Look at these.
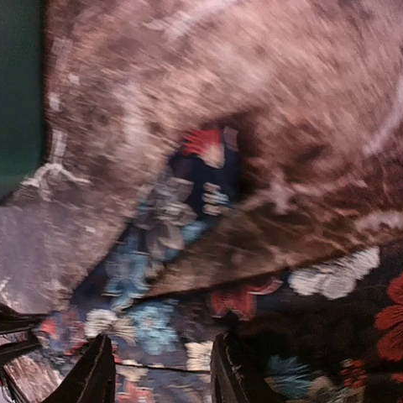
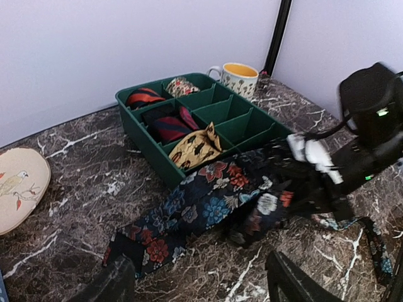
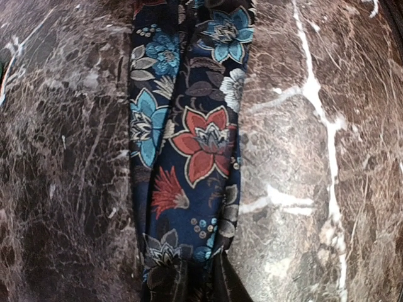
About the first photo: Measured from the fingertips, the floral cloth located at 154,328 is 32 mm away.
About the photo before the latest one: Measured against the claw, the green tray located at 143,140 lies left.
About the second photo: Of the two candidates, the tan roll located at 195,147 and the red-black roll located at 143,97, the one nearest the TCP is the tan roll.
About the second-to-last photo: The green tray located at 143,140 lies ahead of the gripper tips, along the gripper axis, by 266 mm.
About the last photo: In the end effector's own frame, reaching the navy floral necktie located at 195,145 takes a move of 3 mm left, 48 mm up and 33 mm forward.
